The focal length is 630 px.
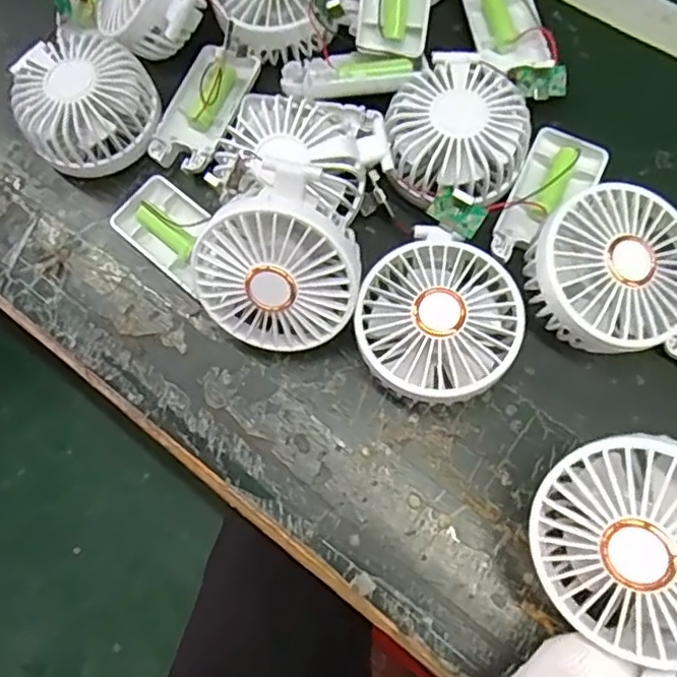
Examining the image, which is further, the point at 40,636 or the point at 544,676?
the point at 40,636

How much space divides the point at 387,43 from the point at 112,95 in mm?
180

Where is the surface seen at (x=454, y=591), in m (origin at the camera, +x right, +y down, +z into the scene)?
(0.060, 0.131, 0.324)

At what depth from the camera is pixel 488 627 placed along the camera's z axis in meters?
0.319

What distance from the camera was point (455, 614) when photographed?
0.322 metres

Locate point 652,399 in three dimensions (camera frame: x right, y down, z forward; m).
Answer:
(0.175, 0.034, 0.349)

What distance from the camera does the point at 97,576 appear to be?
1047mm

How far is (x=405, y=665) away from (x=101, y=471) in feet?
2.383

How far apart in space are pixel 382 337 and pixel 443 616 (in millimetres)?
146

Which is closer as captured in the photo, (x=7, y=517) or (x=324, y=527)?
(x=324, y=527)

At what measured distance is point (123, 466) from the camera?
1.100 meters

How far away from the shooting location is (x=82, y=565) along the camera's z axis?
1.068m

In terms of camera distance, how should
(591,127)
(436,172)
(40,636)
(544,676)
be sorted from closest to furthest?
1. (544,676)
2. (436,172)
3. (591,127)
4. (40,636)

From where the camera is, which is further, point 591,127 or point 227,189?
point 591,127

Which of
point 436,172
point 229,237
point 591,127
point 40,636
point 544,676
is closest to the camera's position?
point 544,676

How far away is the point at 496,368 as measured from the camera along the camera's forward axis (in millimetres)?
319

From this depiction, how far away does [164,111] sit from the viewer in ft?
1.387

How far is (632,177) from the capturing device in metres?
0.393

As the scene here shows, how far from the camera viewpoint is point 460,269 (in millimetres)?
339

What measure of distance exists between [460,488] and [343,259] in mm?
140

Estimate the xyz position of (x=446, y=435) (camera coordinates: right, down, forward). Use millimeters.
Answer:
(60, 54, 349)

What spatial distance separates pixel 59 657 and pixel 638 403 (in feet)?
3.471

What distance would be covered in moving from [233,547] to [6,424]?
3.199 ft
